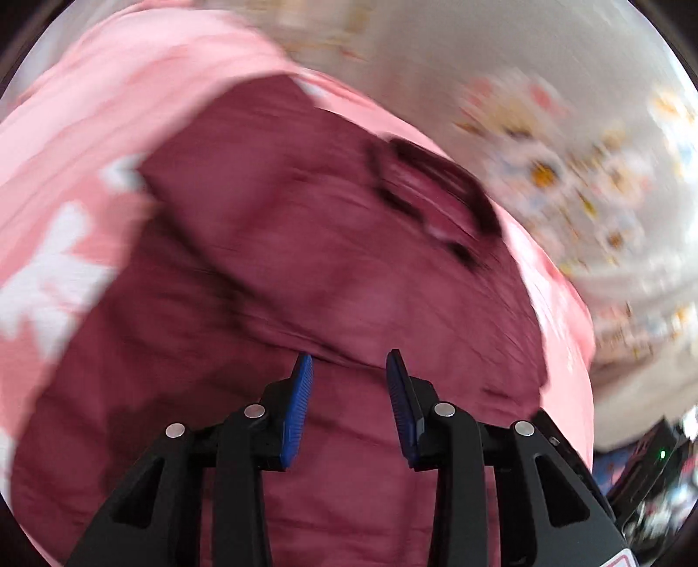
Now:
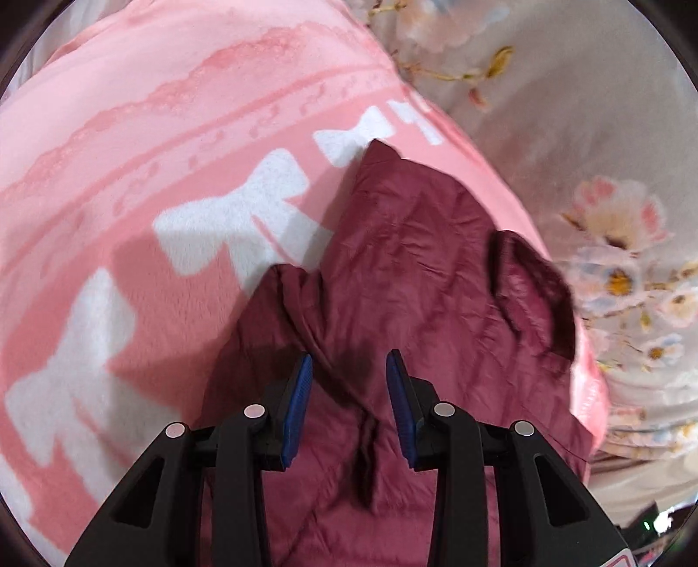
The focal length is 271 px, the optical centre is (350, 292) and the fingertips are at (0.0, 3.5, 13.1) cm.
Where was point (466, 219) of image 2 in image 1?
[341, 136]
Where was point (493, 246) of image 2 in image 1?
[372, 151]
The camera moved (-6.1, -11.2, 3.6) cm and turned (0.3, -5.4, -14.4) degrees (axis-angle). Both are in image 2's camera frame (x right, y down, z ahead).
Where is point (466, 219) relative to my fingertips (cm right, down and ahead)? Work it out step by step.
In image 1: (341, 136)
Lens distortion: too large to triangulate
Depth ≈ 25.6 cm
Right of the camera ≈ 12.1 cm
Down from the camera ≈ -7.6 cm
Offset = (right, down, depth) - fingertips = (12.1, -7.6, 25.6) - (0.0, 3.5, 13.1) = (12.1, -11.1, 12.5) cm
Is that point where the fingertips would close? no
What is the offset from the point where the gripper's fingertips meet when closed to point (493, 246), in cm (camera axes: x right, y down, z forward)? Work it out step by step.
In image 1: (372, 151)
Lens distortion: too large to triangulate
Depth ≈ 27.2 cm
Right of the camera ≈ 16.2 cm
Down from the camera ≈ -5.2 cm
Offset = (right, down, depth) - fingertips = (16.2, -5.2, 27.2) - (0.0, 3.5, 13.1) = (16.2, -8.7, 14.1) cm
Is that point where the fingertips would close? no
